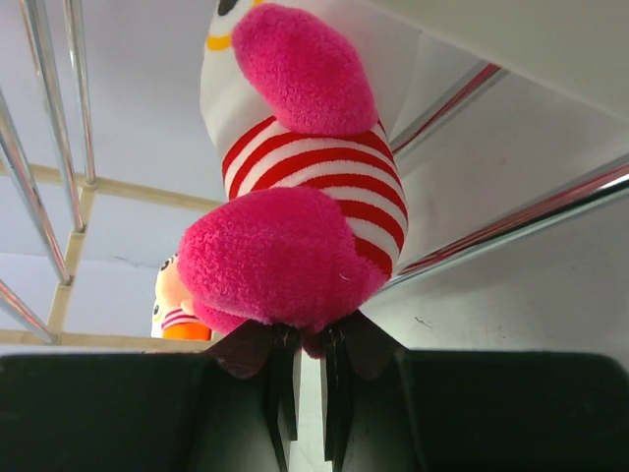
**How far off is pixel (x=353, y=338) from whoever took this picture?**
8.5cm or so.

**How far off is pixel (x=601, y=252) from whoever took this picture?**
11.7cm or so.

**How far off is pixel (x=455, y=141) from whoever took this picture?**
18.2cm or so.

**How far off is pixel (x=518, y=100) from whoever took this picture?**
15.2cm or so.

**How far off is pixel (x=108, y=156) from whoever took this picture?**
54.9cm or so.

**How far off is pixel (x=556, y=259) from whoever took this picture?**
12.9cm or so.

